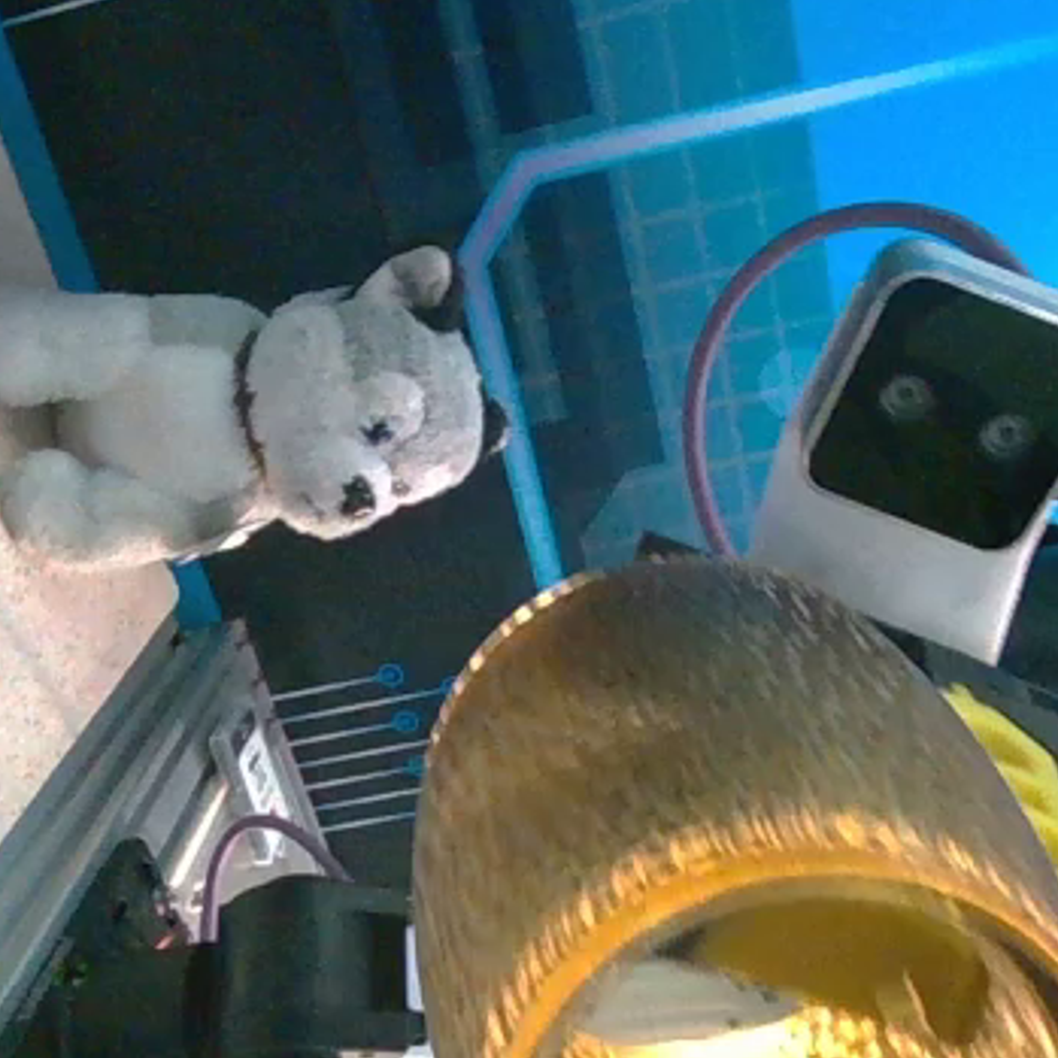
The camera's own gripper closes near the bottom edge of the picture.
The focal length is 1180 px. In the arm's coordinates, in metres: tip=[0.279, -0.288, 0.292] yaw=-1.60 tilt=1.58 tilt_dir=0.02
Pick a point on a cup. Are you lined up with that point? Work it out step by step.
Cup: pixel (750, 862)
Going straight down, the gripper lands: left of the image
Error right in the image: about -0.005 m, ignoring height (the point only appears right of the landing spot because of the viewpoint)
Error up in the image: about 0.008 m
Image right, in the arm's axes = (cos(yaw), sin(yaw)) = (cos(-1.60), sin(-1.60)) = (-0.029, -1.000)
Image up, in the arm's axes = (-sin(yaw), cos(yaw)) = (1.000, -0.029)
Move = error right * image right + error up * image up = -0.005 * (-0.029, -1.000) + 0.008 * (1.000, -0.029) = (0.008, 0.005) m
Goal = tip + move = (0.279, -0.288) + (0.008, 0.005) = (0.287, -0.283) m
Length of the move = sqrt(0.008^2 + 0.005^2) = 0.009 m
Lined up (within 0.02 m)? 0.009 < 0.02, so yes
